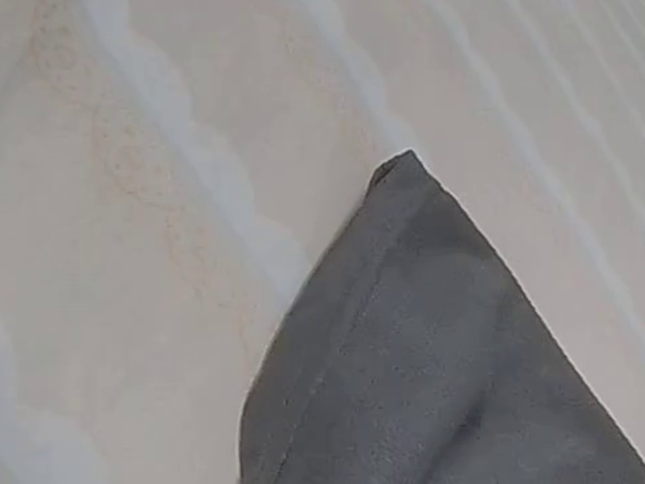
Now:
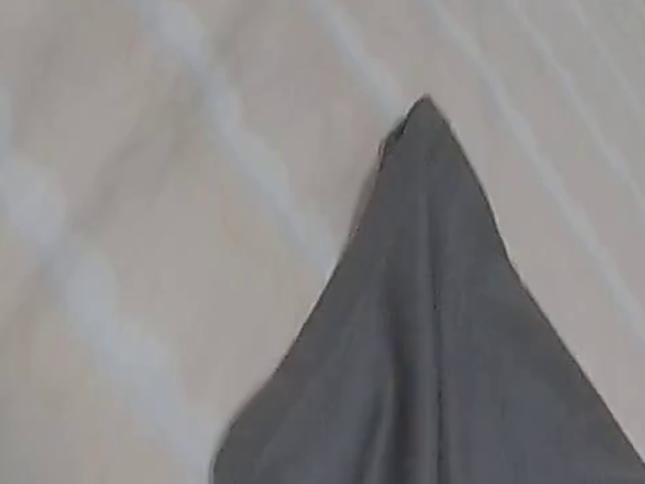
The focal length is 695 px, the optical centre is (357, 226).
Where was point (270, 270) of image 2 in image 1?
[158, 214]
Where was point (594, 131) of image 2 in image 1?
[565, 87]
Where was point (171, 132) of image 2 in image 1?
[26, 27]
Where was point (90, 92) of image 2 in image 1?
out of view
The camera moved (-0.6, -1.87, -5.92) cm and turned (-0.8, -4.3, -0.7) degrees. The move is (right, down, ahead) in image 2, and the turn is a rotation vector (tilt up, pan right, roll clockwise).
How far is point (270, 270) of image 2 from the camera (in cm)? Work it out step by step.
In image 1: (158, 214)
Lens distortion: small
With the camera's turn undone = (158, 214) rotated by (0.8, 4.3, 0.7) degrees = (214, 203)
Disparity in y = 203 - 270 = -67 px
Pixels from centre = 203 - 226 = -23 px
Depth = (focal length * move down - pixels from centre * move ahead) / disparity = (695 * (-1.87) - (-23) * (-5.92)) / (-67) = (-1299.65 - 136.16) / (-67) = -1435.81 / (-67) = 21.4 cm
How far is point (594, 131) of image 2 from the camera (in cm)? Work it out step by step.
In image 1: (565, 87)
Lens distortion: too large to triangulate
Estimated depth ≈ 39.7 cm
